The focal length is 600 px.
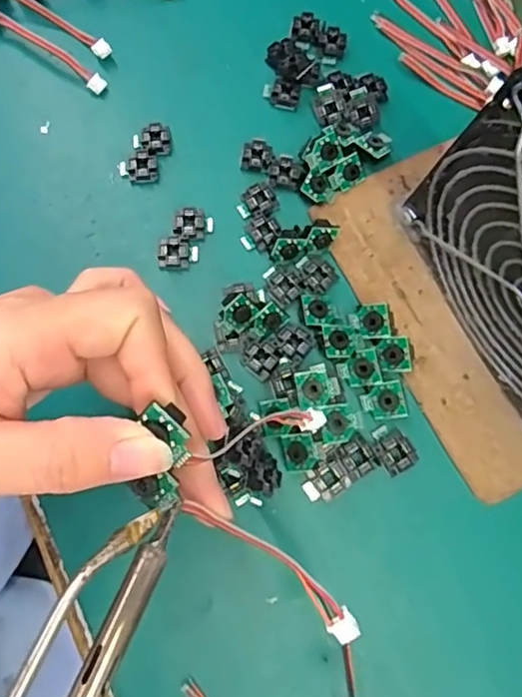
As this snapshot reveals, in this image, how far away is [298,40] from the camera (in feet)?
0.94

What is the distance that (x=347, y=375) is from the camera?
26.9 cm

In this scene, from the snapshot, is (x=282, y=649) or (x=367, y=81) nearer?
(x=282, y=649)

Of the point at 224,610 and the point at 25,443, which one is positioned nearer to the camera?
the point at 25,443

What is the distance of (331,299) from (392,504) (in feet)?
0.29

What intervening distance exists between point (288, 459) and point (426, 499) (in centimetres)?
5.8

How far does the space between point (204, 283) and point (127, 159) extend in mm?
72

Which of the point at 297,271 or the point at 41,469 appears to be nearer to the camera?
the point at 41,469

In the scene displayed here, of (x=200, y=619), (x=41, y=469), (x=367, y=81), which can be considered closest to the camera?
(x=41, y=469)

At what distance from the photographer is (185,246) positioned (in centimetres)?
27.0

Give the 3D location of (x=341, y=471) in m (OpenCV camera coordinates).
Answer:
(0.031, 0.047, 0.265)

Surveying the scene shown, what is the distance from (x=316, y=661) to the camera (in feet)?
0.86

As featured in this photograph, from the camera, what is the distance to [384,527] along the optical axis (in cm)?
26.9

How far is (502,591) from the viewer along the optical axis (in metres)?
0.27

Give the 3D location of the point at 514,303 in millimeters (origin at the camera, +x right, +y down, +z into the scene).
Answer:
(90, -19, 231)

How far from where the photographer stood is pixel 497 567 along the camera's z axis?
0.27m

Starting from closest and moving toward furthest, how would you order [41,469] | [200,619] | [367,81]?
[41,469], [200,619], [367,81]

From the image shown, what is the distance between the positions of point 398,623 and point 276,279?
0.14m

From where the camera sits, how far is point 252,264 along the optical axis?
276mm

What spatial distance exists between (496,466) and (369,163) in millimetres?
142

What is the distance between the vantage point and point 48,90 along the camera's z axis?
280 millimetres

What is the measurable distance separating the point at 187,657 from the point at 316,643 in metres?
0.05

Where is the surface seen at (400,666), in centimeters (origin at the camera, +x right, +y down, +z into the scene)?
(5.0, 11.6, 26.3)
